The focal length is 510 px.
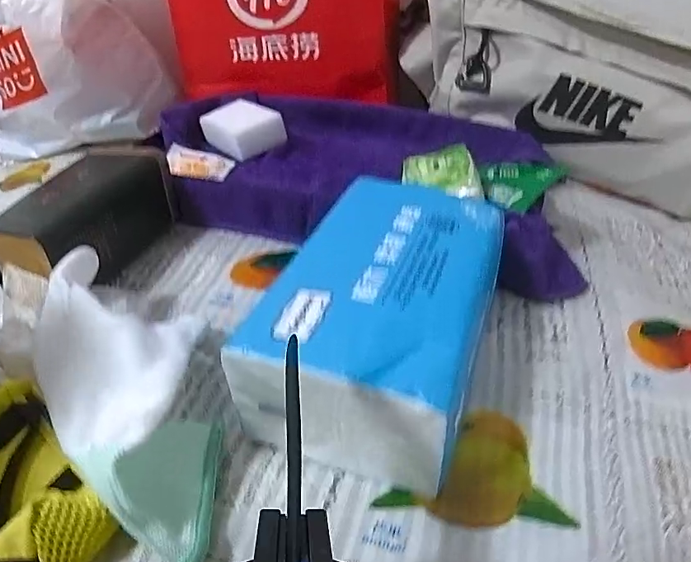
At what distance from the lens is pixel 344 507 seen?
18.6 centimetres

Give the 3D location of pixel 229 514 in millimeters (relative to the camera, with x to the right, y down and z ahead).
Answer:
(-45, 91, 181)

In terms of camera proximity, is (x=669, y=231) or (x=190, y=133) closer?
(x=669, y=231)

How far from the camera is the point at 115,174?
0.309 meters

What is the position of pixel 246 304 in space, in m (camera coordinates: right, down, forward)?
(-0.058, 0.013, 0.294)

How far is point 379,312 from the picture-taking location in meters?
0.192

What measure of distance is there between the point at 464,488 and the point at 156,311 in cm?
20.2

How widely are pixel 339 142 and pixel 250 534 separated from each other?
38.9 cm

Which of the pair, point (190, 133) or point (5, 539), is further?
point (190, 133)

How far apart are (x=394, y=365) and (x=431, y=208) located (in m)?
0.110

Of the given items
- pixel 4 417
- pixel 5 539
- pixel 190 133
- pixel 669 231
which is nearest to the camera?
pixel 5 539

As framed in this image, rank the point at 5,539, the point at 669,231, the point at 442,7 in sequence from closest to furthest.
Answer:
the point at 5,539 < the point at 669,231 < the point at 442,7

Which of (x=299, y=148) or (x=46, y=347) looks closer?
(x=46, y=347)

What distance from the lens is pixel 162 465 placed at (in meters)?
0.165

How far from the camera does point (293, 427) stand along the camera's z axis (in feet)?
0.433

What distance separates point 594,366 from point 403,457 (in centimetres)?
13.8

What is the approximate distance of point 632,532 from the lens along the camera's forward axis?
17.2cm

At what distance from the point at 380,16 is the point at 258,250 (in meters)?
0.294

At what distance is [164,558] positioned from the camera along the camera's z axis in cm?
15.5

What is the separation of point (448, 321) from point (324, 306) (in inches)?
1.89

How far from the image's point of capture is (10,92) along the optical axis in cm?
46.1

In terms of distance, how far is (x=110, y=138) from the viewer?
523mm

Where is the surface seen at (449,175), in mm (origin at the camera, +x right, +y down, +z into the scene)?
(72, -74, 341)
